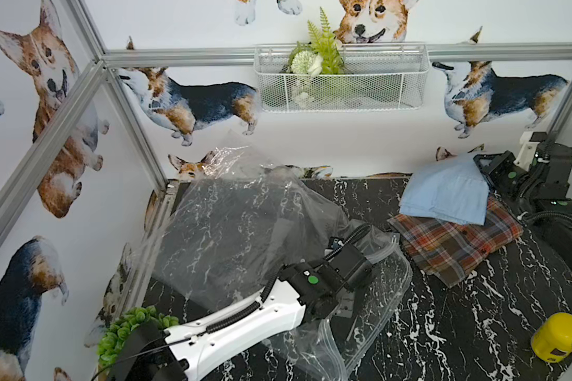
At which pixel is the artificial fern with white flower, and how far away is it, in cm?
(314, 63), 82.9 cm
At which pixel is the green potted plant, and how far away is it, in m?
(147, 316), 0.759 m
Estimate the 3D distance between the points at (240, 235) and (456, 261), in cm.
59.7
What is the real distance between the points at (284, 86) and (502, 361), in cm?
78.9
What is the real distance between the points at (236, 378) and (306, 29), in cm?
75.7
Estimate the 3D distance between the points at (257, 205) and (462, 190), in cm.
60.1
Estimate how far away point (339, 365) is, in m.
0.80
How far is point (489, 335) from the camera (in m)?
0.92
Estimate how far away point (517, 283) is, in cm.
100.6
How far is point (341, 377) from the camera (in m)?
0.81
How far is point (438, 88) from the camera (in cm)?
100.4
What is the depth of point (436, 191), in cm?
93.4
